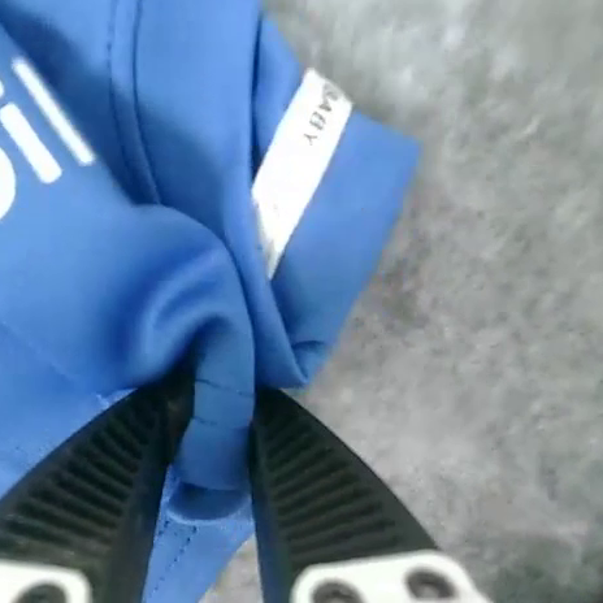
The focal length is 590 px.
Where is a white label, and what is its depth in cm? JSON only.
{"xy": [294, 161], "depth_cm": 11.6}
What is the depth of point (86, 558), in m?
0.080
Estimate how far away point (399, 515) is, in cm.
8.8
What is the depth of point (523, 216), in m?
0.134
